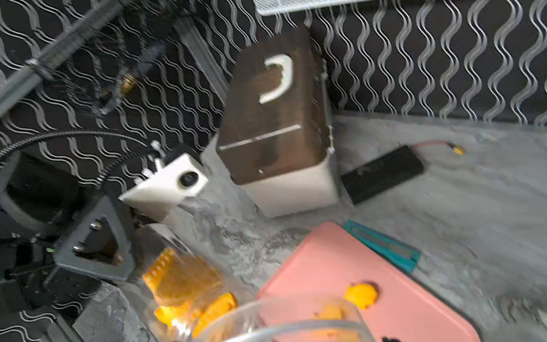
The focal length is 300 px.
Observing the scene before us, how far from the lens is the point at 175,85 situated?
893 mm

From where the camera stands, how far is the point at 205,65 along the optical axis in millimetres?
950

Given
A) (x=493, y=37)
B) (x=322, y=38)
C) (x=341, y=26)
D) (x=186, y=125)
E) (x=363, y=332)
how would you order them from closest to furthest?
(x=363, y=332) → (x=493, y=37) → (x=341, y=26) → (x=322, y=38) → (x=186, y=125)

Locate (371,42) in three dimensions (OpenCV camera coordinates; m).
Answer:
(0.203, -0.246, 0.633)

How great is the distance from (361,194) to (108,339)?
59.9cm

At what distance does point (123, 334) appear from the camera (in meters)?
0.632

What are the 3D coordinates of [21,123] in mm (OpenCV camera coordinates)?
(-513, -88, 645)

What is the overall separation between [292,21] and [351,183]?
0.372m

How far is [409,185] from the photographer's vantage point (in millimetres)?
569

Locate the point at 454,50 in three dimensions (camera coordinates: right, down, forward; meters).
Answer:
(0.332, -0.204, 0.552)

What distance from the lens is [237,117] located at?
1.784ft

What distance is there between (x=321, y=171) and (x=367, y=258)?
0.531ft

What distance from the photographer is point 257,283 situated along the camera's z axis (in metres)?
0.575

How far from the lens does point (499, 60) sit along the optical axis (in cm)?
52.0

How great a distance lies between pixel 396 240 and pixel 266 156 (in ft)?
0.862

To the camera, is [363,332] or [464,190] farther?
[464,190]

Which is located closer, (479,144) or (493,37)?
(493,37)

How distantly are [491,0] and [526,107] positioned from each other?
0.661 ft

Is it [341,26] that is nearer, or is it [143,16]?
[341,26]

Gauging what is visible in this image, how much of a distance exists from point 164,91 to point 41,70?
0.948ft

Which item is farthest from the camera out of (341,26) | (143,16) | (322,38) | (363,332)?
(143,16)

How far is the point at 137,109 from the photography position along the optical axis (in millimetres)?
820

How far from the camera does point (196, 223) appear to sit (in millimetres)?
744
